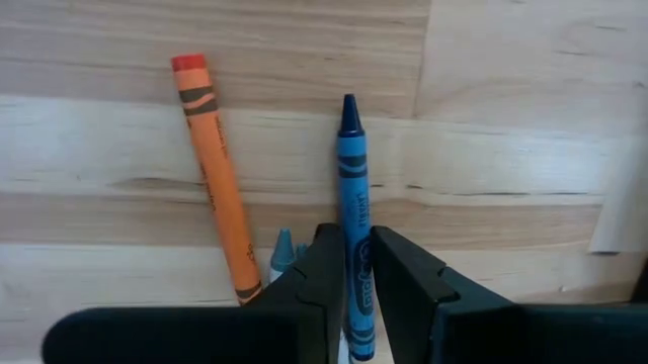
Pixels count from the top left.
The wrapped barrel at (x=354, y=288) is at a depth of 10.2 cm.
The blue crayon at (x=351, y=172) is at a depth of 9.1 cm.
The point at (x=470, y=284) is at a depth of 6.6 cm.
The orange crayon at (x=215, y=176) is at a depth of 9.1 cm.
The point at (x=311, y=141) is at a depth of 9.8 cm.
